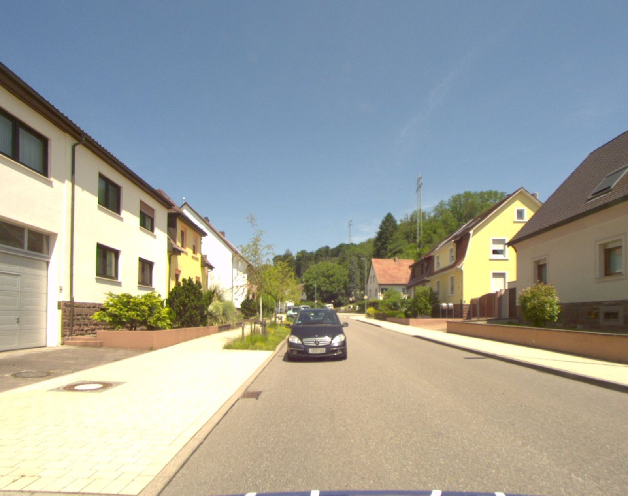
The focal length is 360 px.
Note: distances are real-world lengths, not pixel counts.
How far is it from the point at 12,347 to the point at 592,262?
20078 millimetres

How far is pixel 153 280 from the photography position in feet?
60.8

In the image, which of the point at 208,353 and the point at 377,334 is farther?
the point at 377,334

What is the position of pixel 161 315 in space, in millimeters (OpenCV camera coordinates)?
(-5735, 2566, 13330)

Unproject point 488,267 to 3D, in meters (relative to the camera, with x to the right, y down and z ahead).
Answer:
(13.33, 1.58, 27.53)

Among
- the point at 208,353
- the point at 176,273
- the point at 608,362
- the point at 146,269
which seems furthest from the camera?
the point at 176,273

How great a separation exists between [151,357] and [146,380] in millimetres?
3631

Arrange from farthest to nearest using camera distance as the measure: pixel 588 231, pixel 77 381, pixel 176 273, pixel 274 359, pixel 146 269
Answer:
pixel 176 273
pixel 146 269
pixel 588 231
pixel 274 359
pixel 77 381

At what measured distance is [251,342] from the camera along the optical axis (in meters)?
14.0

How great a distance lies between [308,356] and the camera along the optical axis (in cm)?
982

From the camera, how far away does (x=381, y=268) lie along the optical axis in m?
73.1

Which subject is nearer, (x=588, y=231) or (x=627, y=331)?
(x=627, y=331)

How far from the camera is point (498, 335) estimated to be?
13.8 m

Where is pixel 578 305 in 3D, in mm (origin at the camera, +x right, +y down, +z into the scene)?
(11010, 2442, 14710)

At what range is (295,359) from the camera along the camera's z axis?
32.8 ft

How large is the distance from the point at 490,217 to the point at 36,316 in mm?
28097

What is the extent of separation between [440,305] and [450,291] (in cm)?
150

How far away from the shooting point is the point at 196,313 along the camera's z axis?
54.6 ft

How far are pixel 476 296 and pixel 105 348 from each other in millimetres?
24709

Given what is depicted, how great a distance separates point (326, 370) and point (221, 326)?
40.9ft

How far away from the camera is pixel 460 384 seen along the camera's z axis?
7.30 meters

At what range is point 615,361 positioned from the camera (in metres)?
8.28

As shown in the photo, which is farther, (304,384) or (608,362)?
(608,362)
